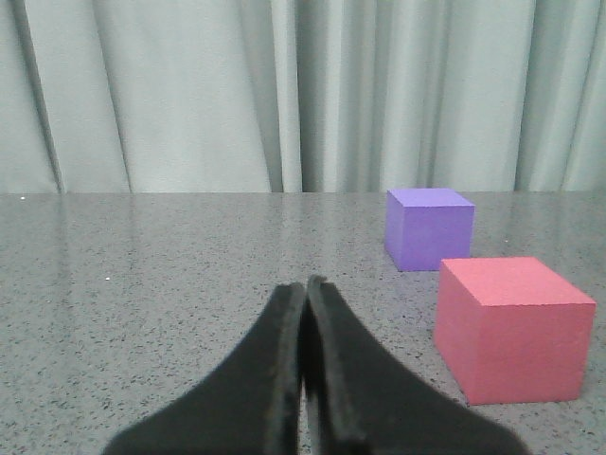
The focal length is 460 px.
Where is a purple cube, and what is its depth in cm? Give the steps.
Position in the image: (428, 220)
Opposite edges: (385, 229), (472, 229)
Apparent size = 472 − 385 = 87 px
Actual size ≈ 8.0 cm
Depth = focal length × actual size / apparent size = 460 × 8.0 / 87 = 42.3 cm
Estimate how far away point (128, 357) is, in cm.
28.7
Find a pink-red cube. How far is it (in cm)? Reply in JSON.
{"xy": [512, 332], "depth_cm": 23.7}
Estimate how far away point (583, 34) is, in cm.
61.3
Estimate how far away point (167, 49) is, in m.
0.612
